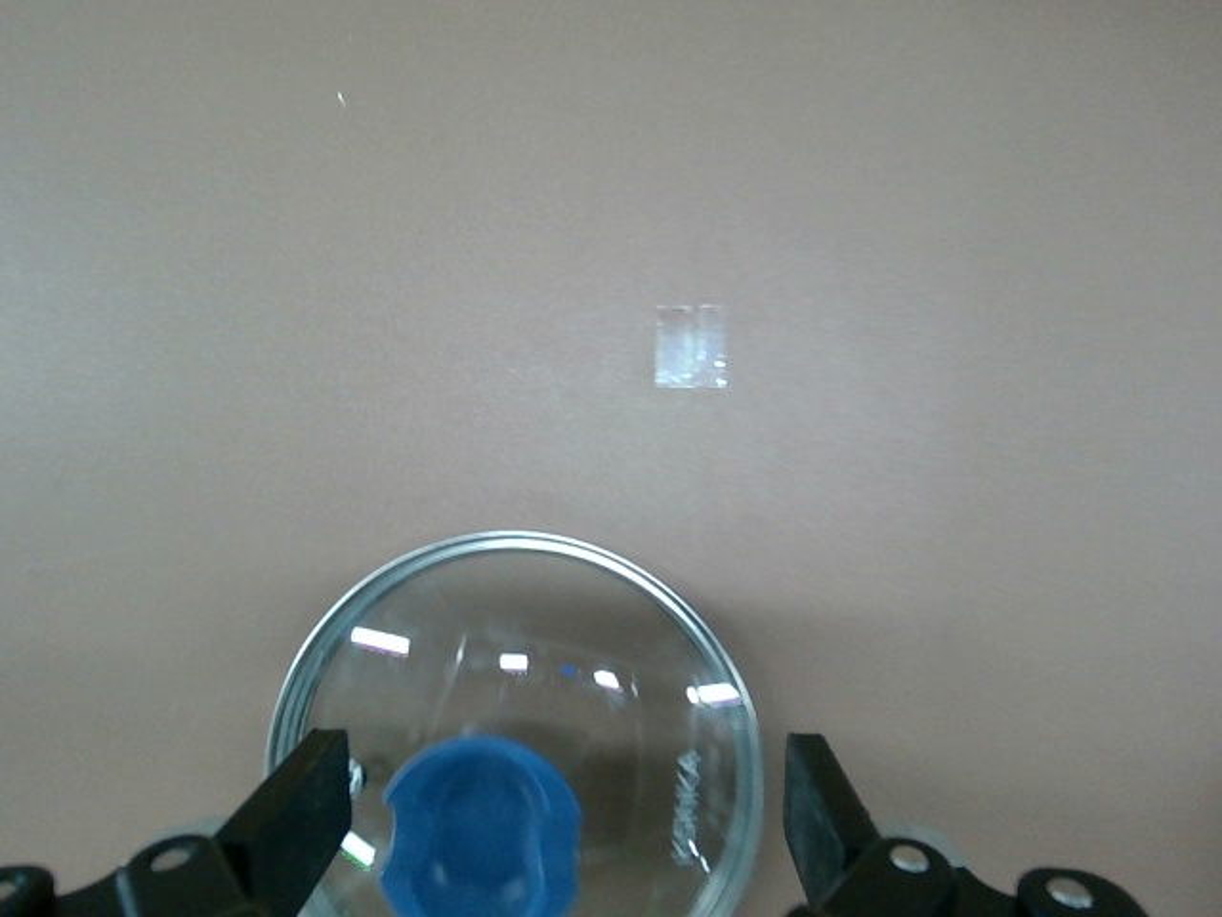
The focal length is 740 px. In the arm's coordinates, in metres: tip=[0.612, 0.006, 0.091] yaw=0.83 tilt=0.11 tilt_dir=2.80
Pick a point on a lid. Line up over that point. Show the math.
Lid: at (548, 721)
Going straight down, the gripper lands at: (600, 647)
Offset right in the image ≈ -0.017 m
Offset up in the image ≈ -0.025 m
Image right, in the arm's axes = (cos(yaw), sin(yaw)) = (cos(0.83), sin(0.83)) = (0.675, 0.738)
Image up, in the arm's axes = (-sin(yaw), cos(yaw)) = (-0.738, 0.675)
Move = offset right * image right + offset up * image up = -0.017 * (0.675, 0.738) + (-0.025) * (-0.738, 0.675) = (0.007, -0.029) m
Goal = tip + move = (0.612, 0.006) + (0.007, -0.029) = (0.619, -0.023) m
Distance to move = sqrt(0.007^2 + (-0.029)^2) = 0.030 m
Lined up before moving (within 0.02 m)? 0.030 >= 0.02, so no
